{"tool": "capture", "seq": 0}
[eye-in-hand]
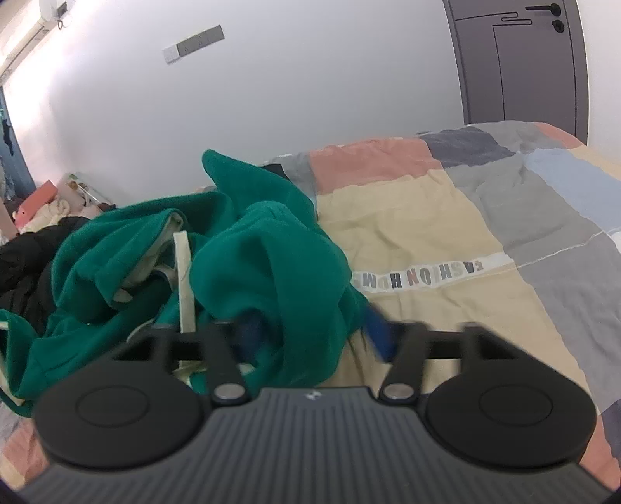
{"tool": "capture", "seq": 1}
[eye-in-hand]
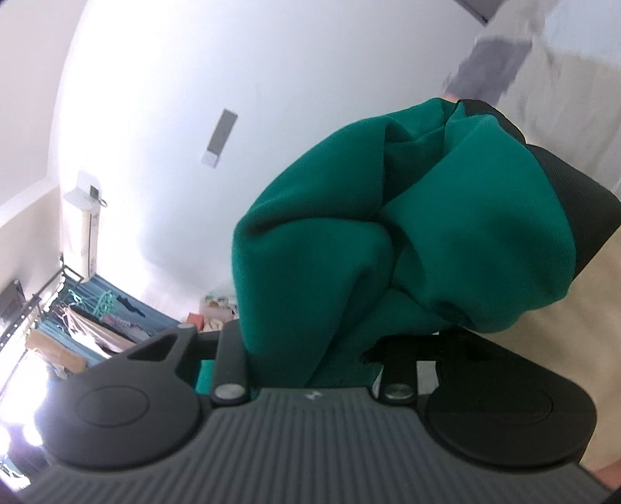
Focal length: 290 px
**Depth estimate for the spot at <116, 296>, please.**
1.78 meters

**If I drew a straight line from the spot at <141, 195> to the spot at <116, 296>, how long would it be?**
0.78 meters

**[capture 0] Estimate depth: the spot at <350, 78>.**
1.35 meters

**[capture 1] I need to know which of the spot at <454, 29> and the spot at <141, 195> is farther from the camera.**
the spot at <141, 195>

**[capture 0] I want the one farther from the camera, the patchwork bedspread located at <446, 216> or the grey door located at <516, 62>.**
the grey door

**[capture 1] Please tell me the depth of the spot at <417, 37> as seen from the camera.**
1.22 meters

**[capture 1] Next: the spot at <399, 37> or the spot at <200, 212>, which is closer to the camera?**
the spot at <399, 37>

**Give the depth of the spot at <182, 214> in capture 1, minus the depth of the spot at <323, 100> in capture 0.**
0.43 meters

